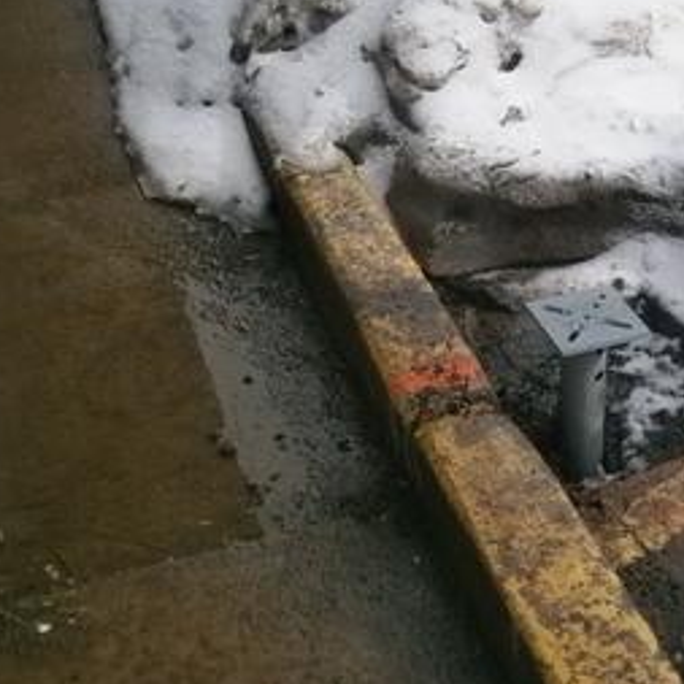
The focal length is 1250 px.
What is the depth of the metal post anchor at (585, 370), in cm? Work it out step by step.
Edge pixels: (555, 291), (599, 477)
Physical size ≈ 40.0 cm
Size in pixels = √((599 − 555)² + (477 − 291)²) = 191 px
Depth = focal length × physical size ÷ size in pixels = 1250 × 40.0 ÷ 191 = 261.8 cm
